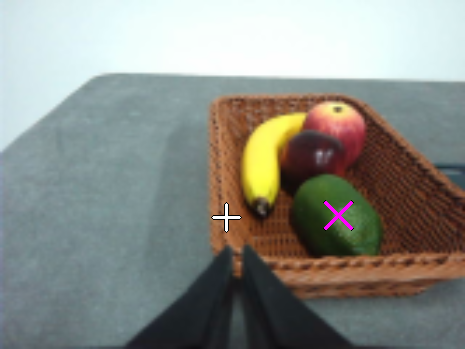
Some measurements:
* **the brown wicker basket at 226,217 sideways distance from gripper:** 0.9cm to the left
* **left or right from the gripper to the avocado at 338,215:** right
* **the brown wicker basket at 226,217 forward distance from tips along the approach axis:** 9.3cm
